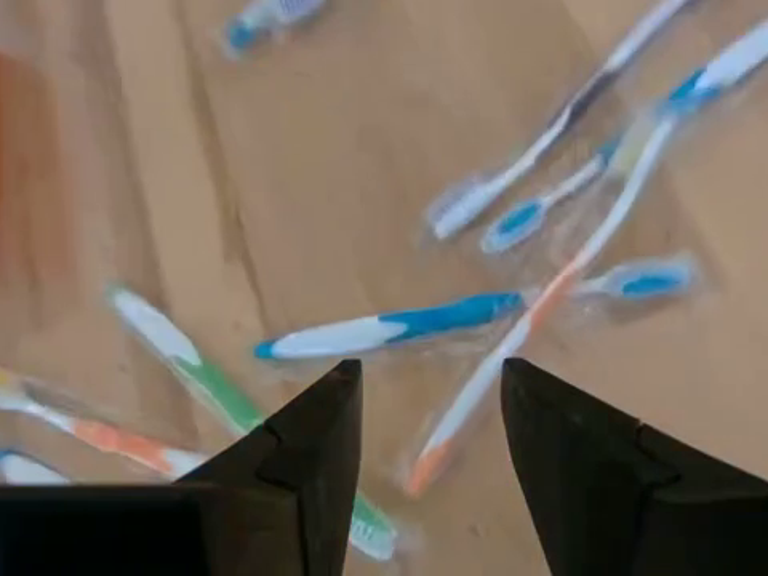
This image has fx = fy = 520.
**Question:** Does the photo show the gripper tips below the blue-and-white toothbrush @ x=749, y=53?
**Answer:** Yes.

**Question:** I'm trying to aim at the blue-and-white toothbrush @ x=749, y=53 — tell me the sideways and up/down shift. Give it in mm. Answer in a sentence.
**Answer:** Adjust 146 millimeters to the right and 74 millimeters up.

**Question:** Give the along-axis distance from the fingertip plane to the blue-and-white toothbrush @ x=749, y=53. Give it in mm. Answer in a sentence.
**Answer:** The blue-and-white toothbrush @ x=749, y=53 is 143 millimeters ahead.

